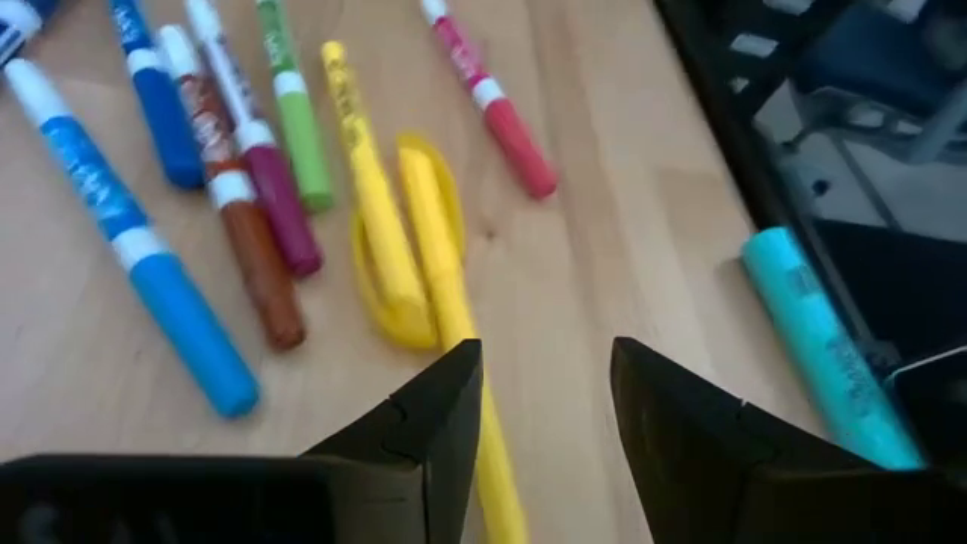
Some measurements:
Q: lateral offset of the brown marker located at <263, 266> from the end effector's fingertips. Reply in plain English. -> Maybe 7.2 centimetres left.
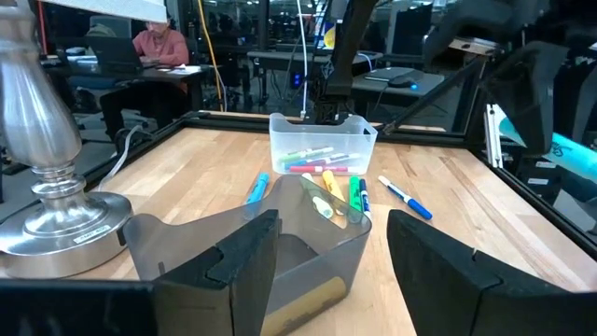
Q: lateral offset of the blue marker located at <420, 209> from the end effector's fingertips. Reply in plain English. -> Maybe 16.6 centimetres right.
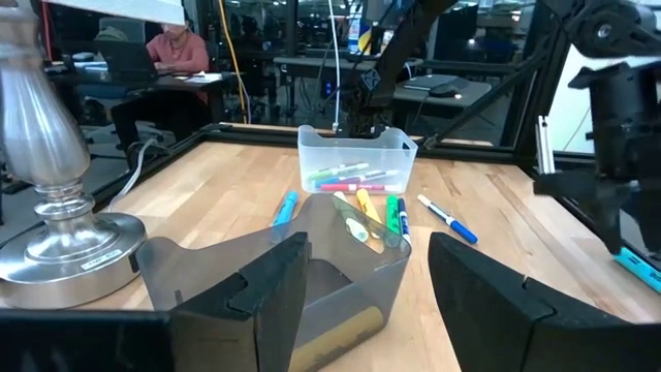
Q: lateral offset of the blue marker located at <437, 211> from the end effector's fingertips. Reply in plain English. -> Maybe 14.4 centimetres right.
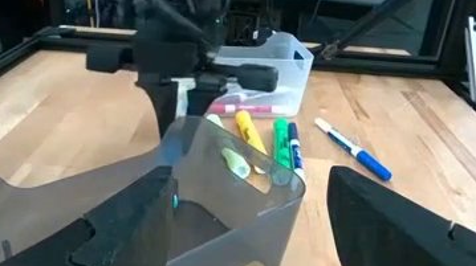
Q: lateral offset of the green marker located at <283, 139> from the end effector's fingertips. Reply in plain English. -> Maybe 7.7 centimetres right.
